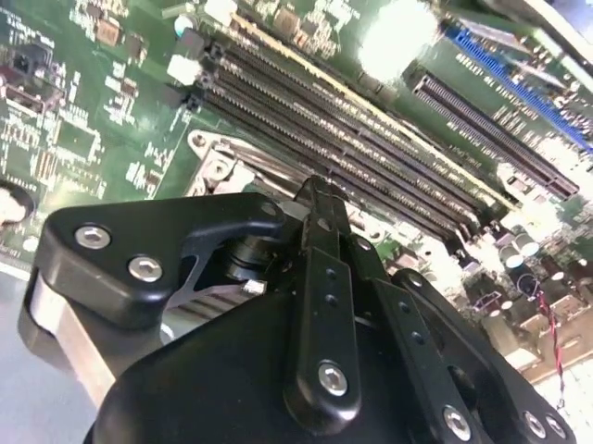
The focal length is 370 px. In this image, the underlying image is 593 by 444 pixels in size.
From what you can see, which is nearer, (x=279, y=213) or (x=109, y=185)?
(x=279, y=213)

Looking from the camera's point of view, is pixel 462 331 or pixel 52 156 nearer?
pixel 462 331

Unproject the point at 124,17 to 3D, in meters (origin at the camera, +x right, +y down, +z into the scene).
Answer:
(-0.060, -0.072, 0.128)

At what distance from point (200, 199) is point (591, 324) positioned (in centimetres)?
20.4

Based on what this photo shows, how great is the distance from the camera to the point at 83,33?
132 millimetres

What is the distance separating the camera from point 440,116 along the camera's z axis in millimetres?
147

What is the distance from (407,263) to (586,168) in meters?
0.088

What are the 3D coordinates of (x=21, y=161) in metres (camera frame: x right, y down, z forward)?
(-0.123, -0.027, 0.163)

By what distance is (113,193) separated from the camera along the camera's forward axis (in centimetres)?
17.3

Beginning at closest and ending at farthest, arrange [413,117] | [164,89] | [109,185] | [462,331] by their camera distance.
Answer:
[462,331] → [164,89] → [413,117] → [109,185]

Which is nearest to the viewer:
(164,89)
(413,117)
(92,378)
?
(92,378)

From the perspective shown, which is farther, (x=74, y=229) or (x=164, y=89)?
(x=164, y=89)

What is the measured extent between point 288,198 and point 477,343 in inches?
3.76

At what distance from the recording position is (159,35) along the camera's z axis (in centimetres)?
13.1

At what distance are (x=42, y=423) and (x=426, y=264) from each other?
19.5cm

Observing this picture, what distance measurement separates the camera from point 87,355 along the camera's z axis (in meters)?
0.064

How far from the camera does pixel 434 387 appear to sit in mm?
70

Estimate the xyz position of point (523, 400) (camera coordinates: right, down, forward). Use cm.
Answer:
(5.1, 4.1, 8.2)

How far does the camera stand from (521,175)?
160mm

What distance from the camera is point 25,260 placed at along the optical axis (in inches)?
7.86

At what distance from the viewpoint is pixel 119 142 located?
0.515 ft

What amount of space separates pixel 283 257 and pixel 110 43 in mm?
101

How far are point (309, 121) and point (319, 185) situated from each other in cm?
2.6
